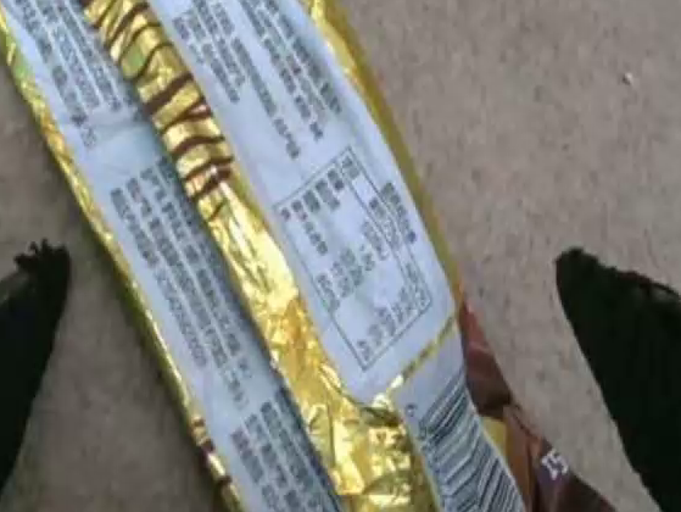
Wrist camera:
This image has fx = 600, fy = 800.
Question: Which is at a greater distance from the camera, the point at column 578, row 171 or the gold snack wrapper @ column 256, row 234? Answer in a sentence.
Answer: Between the point at column 578, row 171 and the gold snack wrapper @ column 256, row 234, the object deeper in the scene is the point at column 578, row 171.

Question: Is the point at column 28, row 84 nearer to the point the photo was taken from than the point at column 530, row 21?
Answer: Yes

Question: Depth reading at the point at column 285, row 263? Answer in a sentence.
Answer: The point at column 285, row 263 sits 11.7 cm from the camera.

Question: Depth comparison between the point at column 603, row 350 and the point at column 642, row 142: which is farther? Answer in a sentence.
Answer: Between the point at column 642, row 142 and the point at column 603, row 350, the one that lies farther from the camera is the point at column 642, row 142.

